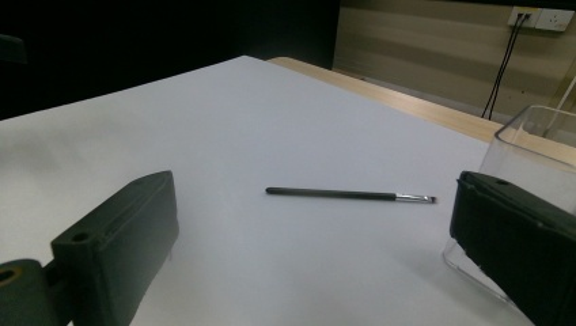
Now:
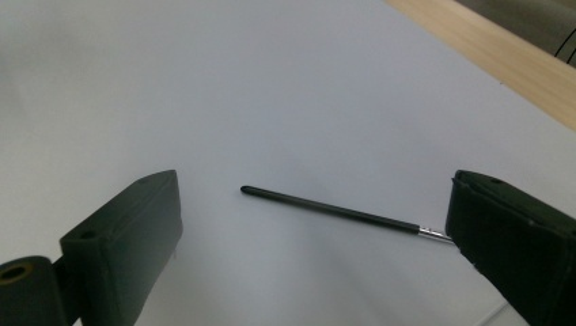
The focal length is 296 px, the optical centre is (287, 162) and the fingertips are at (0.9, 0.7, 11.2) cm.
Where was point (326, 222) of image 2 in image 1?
[332, 202]
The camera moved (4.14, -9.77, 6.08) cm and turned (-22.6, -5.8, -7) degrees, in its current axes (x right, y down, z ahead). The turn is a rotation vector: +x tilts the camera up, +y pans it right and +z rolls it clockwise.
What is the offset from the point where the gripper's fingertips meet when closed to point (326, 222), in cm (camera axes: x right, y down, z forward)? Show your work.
Same point in image 1: (332, 202)
Lens distortion: small
Corrected for the turn = (332, 202) rotated by (22.6, 5.8, 7) degrees = (367, 90)
Disparity in y = 90 - 222 = -132 px
Pixels from centre = 90 - 162 = -72 px
Depth = (focal length * move down - pixels from centre * move ahead) / disparity = (296 * (-9.77) - (-72) * 6.08) / (-132) = (-2891.92 - (-437.76)) / (-132) = -2454.16 / (-132) = 18.6 cm
Right of the camera = (x - centre x) * depth / focal length = (326 - 287) * 18.6 / 296 = 2.5 cm
Down from the camera = (y - centre y) * depth / focal length = (222 - 162) * 18.6 / 296 = 3.8 cm
From the fingertips = (right, down, depth) - fingertips = (2.5, 3.8, 18.6) - (0.9, 0.7, 11.2) = (1.6, 3.1, 7.4) cm
Would closing now pinch that exact spot? no
